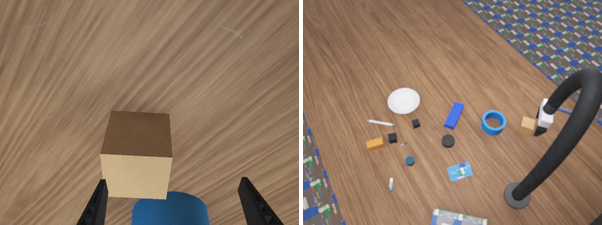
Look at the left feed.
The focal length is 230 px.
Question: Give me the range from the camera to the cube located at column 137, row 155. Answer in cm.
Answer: approximately 16.1 cm

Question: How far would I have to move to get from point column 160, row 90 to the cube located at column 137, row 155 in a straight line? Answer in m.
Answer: approximately 0.056 m

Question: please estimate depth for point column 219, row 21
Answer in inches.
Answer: approximately 6.1 in

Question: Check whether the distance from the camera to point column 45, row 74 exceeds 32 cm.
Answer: no

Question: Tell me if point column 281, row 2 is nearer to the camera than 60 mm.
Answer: no

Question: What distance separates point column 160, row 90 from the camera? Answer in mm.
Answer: approximately 187 mm

